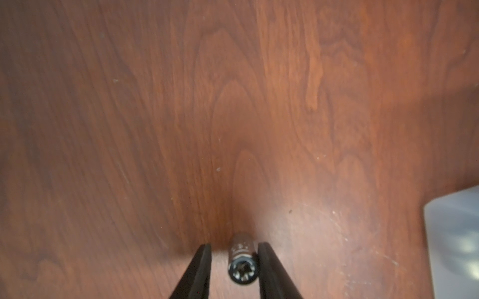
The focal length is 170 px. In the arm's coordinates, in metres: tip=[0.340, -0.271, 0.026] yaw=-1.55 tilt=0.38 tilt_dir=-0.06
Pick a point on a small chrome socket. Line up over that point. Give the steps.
Small chrome socket: pixel (244, 266)
Spot straight below the gripper: (236, 248)
Error right in the picture ~ 0.004 m
Error up in the picture ~ -0.003 m
Picture right, in the arm's axes = (cos(yaw), sin(yaw)) = (cos(-1.55), sin(-1.55)) = (0.021, -1.000)
Picture up, in the arm's axes = (-sin(yaw), cos(yaw)) = (1.000, 0.021)
Move = error right * picture right + error up * picture up = 0.004 * (0.021, -1.000) + (-0.003) * (1.000, 0.021) = (-0.003, -0.004) m
Goal = tip + move = (0.340, -0.271) + (-0.003, -0.004) = (0.337, -0.275) m
Length of the move = sqrt((-0.003)**2 + (-0.004)**2) = 0.005 m
Lined up before the move (within 0.02 m)? 0.005 < 0.02, so yes
